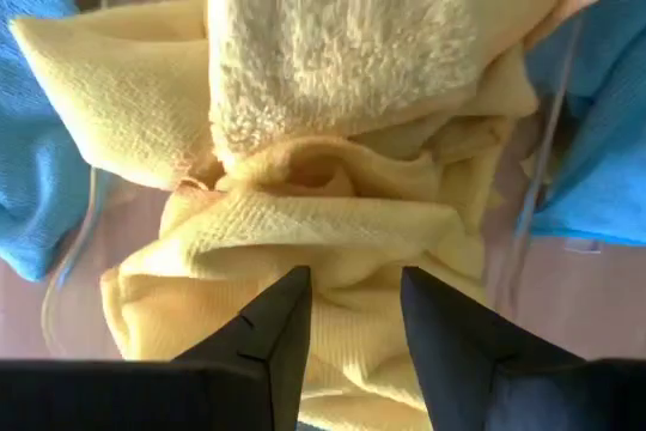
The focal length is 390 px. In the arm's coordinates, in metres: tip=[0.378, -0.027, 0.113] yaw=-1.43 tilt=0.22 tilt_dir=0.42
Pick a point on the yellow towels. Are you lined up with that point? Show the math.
Yellow towels: pixel (335, 228)
Going straight down, the gripper lands at: (360, 268)
Error right in the picture ~ -0.008 m
Error up in the picture ~ 0.016 m
Picture right, in the arm's axes = (cos(yaw), sin(yaw)) = (cos(-1.43), sin(-1.43)) = (0.140, -0.990)
Picture up, in the arm's axes = (-sin(yaw), cos(yaw)) = (0.990, 0.140)
Move = error right * picture right + error up * picture up = -0.008 * (0.140, -0.990) + 0.016 * (0.990, 0.140) = (0.015, 0.010) m
Target = tip + move = (0.378, -0.027) + (0.015, 0.010) = (0.393, -0.017) m
Distance to move = sqrt(0.015**2 + 0.010**2) = 0.018 m
Lined up (within 0.02 m)? 0.018 < 0.02, so yes
